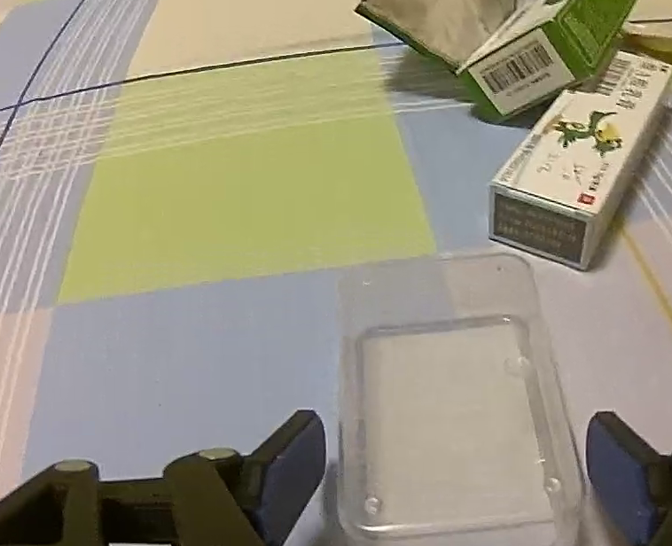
how much deeper in the frame is the surface at (x=135, y=70) than the surface at (x=204, y=232)
Tell me briefly. 0.102 m farther.
how much deeper in the frame is the surface at (x=259, y=20) than the surface at (x=577, y=374)
Tell me briefly. 0.189 m farther.
how much deeper in the frame is the green box @ (x=553, y=44) than the surface at (x=236, y=400)
Tell me briefly. 0.048 m farther.
Distance of the white medicine box @ (x=580, y=168) from the lens? Tell me briefly. 0.212 m.
How far do you reckon the green box @ (x=553, y=44) is from the surface at (x=658, y=254)? Tell me briefly. About 0.094 m apart.
